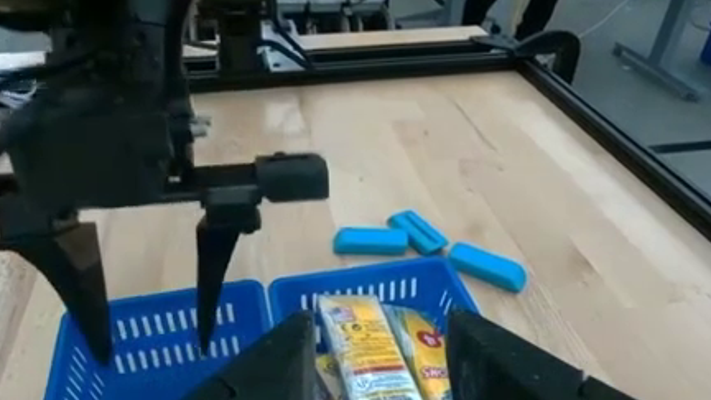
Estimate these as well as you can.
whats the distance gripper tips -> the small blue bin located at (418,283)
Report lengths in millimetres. Distance from the claw tips to the small blue bin located at (418,283) is estimated at 233 mm.
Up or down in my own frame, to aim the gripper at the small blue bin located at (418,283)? In the gripper's own frame, the vertical direction toward the small blue bin located at (418,283) is down.
